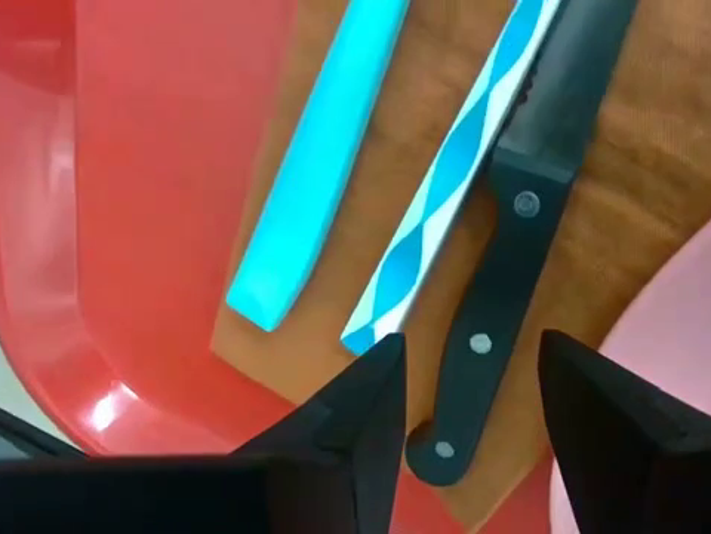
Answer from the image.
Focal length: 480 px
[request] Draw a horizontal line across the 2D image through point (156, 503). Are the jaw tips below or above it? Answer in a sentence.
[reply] In the 2D image, the jaw tips are above point (156, 503).
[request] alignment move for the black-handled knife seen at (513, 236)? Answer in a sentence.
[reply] Shift it 1.0 centimeters right and 2.2 centimeters up.
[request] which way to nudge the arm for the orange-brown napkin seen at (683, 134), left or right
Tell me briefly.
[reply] From what I can see, right.
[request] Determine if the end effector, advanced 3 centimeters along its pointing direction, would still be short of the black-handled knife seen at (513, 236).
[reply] no
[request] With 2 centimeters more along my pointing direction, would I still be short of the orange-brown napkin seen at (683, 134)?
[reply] no
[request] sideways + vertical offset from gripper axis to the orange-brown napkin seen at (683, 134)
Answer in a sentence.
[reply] It's 4.3 centimeters right and 4.7 centimeters up.
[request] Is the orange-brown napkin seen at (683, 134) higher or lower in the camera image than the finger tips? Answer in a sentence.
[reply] The orange-brown napkin seen at (683, 134) is higher in the camera image.
